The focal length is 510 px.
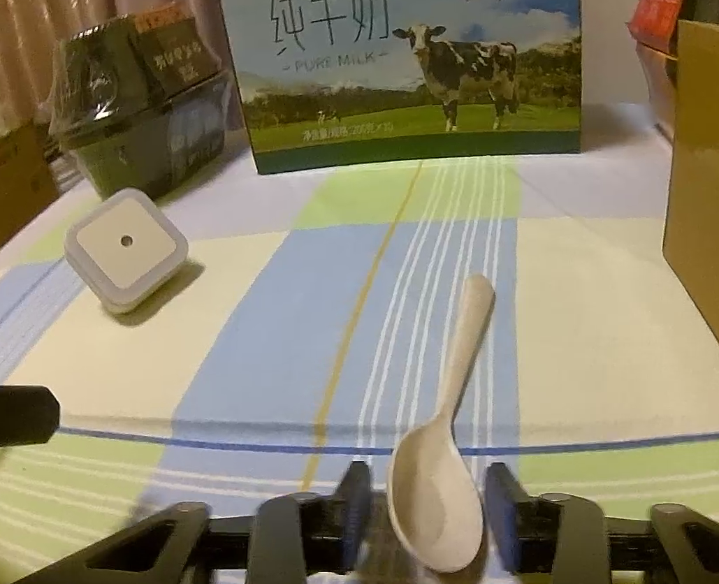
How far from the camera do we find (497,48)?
1.145 ft

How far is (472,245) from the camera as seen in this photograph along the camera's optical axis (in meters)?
0.288

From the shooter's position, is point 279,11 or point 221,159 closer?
point 279,11

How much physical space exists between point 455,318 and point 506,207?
0.118m

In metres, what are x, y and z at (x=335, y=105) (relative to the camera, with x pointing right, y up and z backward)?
(-0.022, 0.148, -0.399)

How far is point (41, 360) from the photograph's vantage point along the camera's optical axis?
277 millimetres

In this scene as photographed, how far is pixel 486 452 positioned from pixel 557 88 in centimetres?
30.0

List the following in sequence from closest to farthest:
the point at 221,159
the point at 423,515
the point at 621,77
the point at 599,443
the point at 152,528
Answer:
1. the point at 152,528
2. the point at 423,515
3. the point at 599,443
4. the point at 221,159
5. the point at 621,77

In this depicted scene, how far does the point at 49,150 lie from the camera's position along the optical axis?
1.190 meters

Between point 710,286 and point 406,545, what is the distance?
6.72 inches

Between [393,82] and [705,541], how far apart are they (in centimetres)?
37.6

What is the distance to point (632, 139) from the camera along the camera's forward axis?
0.401m

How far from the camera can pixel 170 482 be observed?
18.7 centimetres

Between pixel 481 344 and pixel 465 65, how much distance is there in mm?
242

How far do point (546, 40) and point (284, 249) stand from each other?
0.242 metres

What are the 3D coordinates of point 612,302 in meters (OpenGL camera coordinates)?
(0.118, -0.003, -0.225)

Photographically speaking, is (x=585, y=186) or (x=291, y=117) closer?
(x=585, y=186)

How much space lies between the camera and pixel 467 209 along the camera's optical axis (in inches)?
12.89

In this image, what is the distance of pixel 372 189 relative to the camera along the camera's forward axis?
375 millimetres

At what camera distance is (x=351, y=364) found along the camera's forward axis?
0.224 m

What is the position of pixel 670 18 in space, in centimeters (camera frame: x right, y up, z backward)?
(22.4, 21.7, -30.5)

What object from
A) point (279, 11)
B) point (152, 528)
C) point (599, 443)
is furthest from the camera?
point (279, 11)

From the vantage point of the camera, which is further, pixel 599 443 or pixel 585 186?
pixel 585 186
